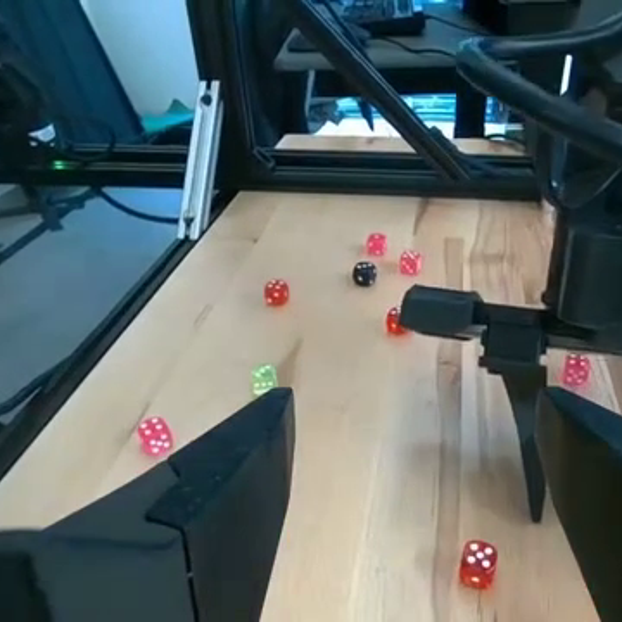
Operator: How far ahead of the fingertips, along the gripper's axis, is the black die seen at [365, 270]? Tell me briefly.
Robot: Close to 0.303 metres.
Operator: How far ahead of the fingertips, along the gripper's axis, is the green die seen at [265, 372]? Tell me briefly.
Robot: Close to 0.197 metres.
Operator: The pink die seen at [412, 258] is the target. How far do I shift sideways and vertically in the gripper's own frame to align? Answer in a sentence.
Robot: You'd move 0.021 metres to the right and 0.058 metres down.
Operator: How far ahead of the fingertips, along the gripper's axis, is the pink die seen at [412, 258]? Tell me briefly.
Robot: Close to 0.320 metres.
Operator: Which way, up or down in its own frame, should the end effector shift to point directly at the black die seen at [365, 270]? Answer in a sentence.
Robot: It's down.
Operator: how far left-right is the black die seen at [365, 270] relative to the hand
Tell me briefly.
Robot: Approximately 0.015 metres to the left.
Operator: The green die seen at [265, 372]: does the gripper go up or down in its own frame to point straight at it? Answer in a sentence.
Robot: Move down.
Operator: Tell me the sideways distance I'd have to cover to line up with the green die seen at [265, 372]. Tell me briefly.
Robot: About 0.072 metres to the left, I think.
